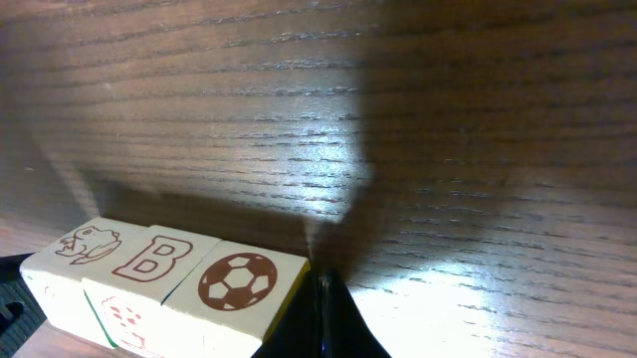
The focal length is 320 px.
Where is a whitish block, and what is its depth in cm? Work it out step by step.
Position in the image: (87, 249)
Opposite edges: (60, 328), (91, 220)
Span in the image = √((91 - 60)² + (328 - 220)²) = 112 px
Real span ≈ 3.8 cm
Depth = focal length · real span / span in the image = 320 · 3.8 / 112 = 10.9 cm
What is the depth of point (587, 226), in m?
0.064
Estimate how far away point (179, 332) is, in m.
0.086
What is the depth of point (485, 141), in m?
0.064
